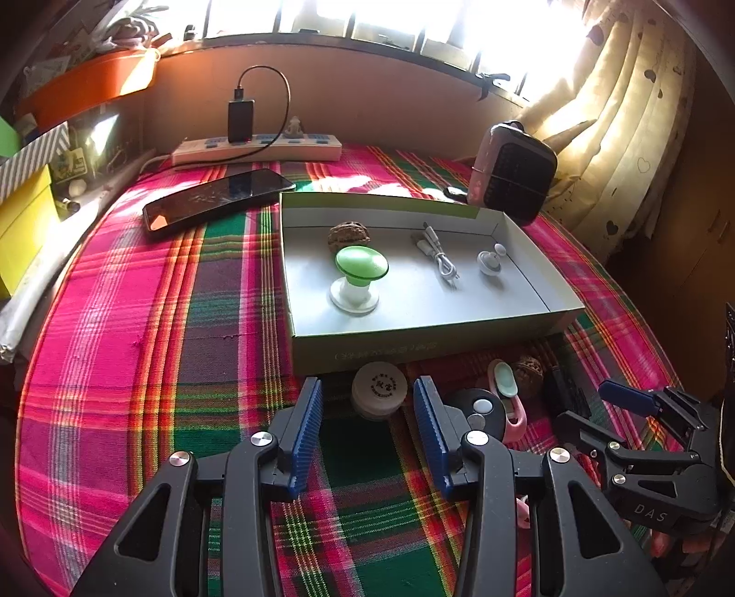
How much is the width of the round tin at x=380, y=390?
I'd estimate 27 millimeters.
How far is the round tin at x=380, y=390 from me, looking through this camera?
The camera is 132 millimeters from the round tin at x=380, y=390.
